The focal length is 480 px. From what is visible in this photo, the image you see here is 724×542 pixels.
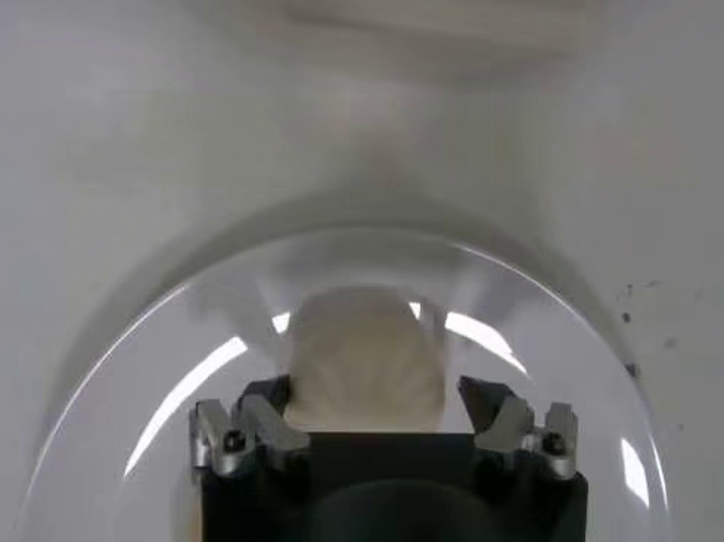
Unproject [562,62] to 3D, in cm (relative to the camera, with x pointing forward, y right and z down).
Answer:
(25.9, 10.7, -11.2)

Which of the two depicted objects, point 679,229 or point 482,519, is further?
point 679,229

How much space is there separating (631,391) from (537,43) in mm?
190

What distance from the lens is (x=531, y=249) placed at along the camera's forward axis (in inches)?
10.14

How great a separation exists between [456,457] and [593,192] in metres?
0.179

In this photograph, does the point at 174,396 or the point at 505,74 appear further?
the point at 505,74

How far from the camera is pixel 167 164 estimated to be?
0.769ft

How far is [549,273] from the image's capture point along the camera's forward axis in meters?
0.259

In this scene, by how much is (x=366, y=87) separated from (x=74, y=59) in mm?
142

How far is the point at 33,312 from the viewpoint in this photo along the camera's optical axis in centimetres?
22.7

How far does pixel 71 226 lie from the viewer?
9.03 inches

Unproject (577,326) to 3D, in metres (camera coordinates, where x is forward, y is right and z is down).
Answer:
(0.250, 0.111, 0.028)

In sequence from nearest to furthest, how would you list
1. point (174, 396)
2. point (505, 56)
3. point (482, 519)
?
point (482, 519) < point (174, 396) < point (505, 56)

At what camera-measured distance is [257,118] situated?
239 mm

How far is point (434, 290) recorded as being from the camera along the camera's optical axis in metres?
0.241

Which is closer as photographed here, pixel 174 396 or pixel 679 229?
pixel 174 396

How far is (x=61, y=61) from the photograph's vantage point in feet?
0.750

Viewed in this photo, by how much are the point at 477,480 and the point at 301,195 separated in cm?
15.5

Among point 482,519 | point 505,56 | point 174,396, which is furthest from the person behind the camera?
point 505,56

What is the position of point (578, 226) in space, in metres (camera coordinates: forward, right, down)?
(0.261, 0.117, -0.024)

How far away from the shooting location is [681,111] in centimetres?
26.9

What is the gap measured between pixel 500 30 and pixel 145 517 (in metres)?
0.304

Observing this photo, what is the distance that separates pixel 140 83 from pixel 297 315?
0.449 ft
